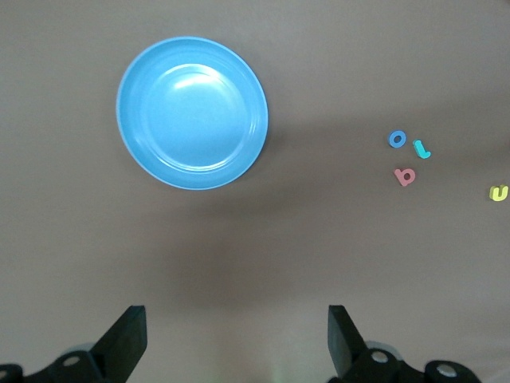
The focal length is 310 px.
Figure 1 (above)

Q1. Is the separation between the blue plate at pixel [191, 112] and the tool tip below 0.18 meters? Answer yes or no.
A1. No.

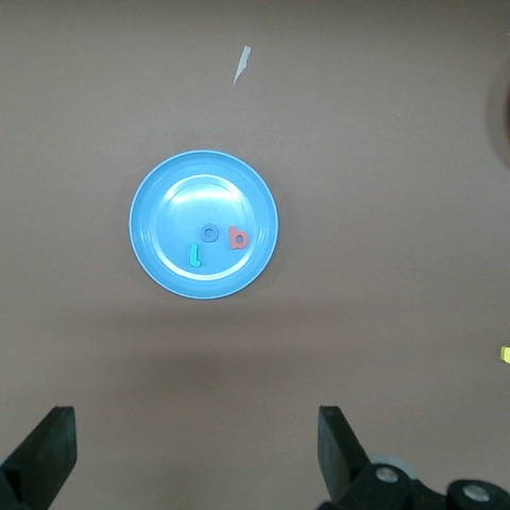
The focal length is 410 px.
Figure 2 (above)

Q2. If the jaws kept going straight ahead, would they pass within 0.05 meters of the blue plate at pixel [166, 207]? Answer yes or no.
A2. No.

